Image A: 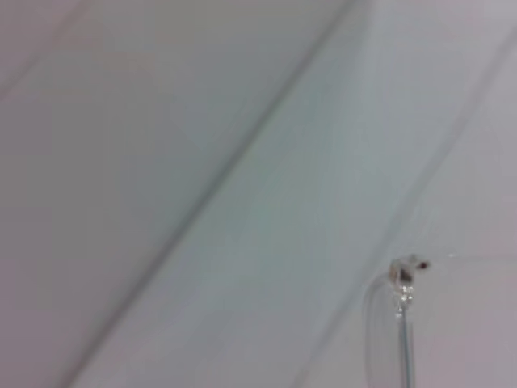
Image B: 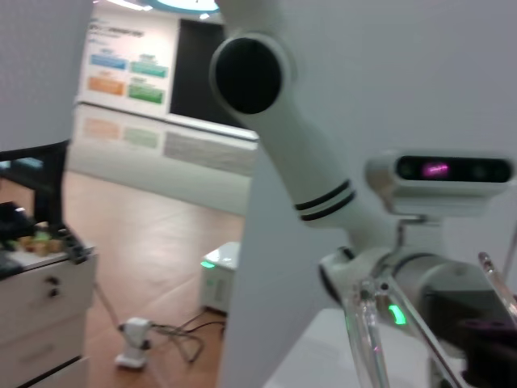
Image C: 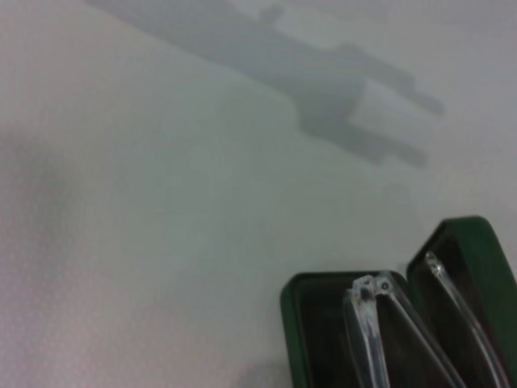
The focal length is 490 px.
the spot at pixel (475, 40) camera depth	0.423 meters
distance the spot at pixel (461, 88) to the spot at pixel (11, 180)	0.319 meters
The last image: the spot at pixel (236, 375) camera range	0.221 meters
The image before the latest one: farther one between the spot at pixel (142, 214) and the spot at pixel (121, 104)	the spot at pixel (121, 104)
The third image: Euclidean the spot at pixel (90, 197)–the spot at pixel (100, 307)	0.055 meters
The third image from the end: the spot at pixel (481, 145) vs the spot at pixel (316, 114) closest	the spot at pixel (481, 145)
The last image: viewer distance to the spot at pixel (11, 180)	0.231 meters
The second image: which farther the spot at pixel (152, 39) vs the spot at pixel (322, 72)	the spot at pixel (152, 39)
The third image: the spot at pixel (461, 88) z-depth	0.382 meters
